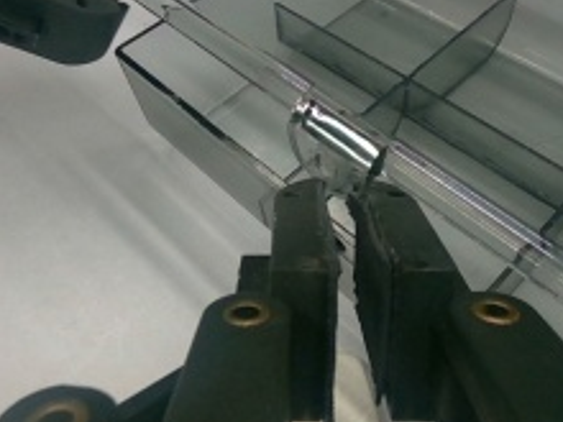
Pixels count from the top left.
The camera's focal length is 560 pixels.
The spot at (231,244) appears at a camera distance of 17 centimetres.
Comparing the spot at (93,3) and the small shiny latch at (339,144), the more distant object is the spot at (93,3).
